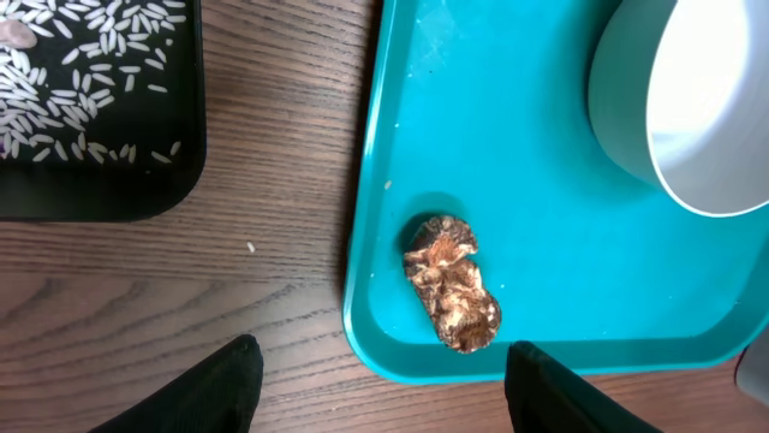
Q1. How much reach is still needed along the approach axis to get level with the teal tray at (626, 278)? I need it in m. Answer in a sentence.
A1. Depth-wise, along the approach, the teal tray lies in front of the fingers by 0.129m.

Q2. Sideways, where's the teal tray compared to the fingertips? I need it in m. Answer in a sentence.
A2. For the fingers to line up with the teal tray, the hand should shift 0.150m to the right.

Q3. I need the distance from the fingertips to the white bowl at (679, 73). I need it in m. Answer in a sentence.
A3. The white bowl is located 0.207m from the end effector's fingertips.

